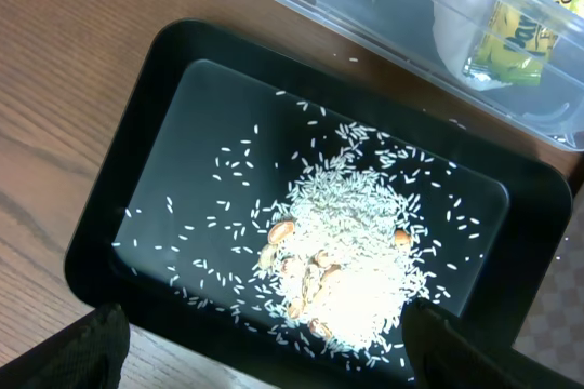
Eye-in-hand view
gripper-frame offset to the black tray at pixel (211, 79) in cm?
Left by 3.5 cm, up by 3.7 cm, forward by 18.9 cm.
